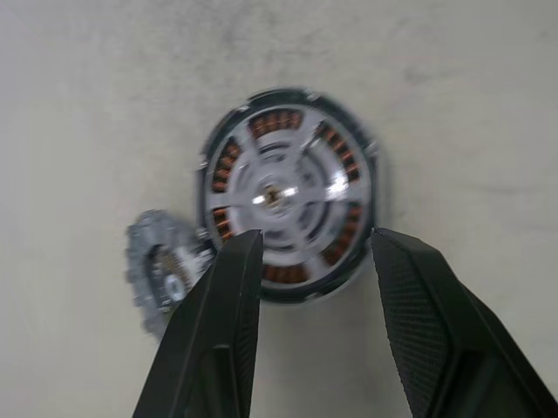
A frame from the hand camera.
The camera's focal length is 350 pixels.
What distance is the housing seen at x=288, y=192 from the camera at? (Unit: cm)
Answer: Roughly 13.1 cm.
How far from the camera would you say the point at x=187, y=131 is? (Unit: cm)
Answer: The point at x=187, y=131 sits about 18.2 cm away.
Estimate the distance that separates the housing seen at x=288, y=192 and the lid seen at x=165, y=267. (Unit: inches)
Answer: That's roughly 3.4 in.
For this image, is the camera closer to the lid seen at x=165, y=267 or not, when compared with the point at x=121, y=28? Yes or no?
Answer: Yes.
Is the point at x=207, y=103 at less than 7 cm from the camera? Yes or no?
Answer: No.
